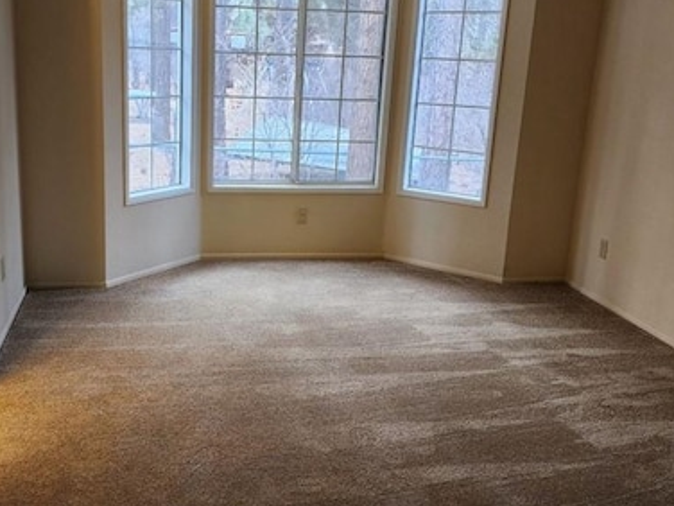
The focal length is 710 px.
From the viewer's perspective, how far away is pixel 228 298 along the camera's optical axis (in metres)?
4.06

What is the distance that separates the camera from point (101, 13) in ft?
12.1

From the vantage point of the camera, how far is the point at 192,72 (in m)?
4.32

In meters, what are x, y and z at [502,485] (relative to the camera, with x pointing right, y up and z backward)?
(0.55, -0.77, -2.46)

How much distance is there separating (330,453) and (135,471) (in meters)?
0.68

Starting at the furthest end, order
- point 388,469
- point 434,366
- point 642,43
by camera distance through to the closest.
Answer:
1. point 642,43
2. point 434,366
3. point 388,469

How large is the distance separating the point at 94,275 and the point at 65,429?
64.5 inches

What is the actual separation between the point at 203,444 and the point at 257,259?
239 centimetres

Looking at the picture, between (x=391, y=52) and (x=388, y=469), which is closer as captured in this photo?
(x=388, y=469)

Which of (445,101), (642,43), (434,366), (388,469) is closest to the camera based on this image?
(388,469)

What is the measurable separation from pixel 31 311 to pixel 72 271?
0.43m

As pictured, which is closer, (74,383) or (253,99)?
(74,383)

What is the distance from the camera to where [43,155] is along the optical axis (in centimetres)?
382

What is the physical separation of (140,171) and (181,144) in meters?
0.37

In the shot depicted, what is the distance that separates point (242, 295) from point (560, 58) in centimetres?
234

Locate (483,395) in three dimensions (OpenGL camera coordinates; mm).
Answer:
(611, -600, -3089)

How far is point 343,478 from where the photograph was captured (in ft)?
7.98

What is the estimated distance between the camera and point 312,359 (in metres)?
3.33

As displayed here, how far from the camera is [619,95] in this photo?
415 cm

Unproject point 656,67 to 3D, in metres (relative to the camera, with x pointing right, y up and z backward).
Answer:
(1.67, 0.97, -3.84)

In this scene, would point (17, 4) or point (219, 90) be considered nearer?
point (17, 4)

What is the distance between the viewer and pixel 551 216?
4599mm

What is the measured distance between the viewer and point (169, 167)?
4440mm
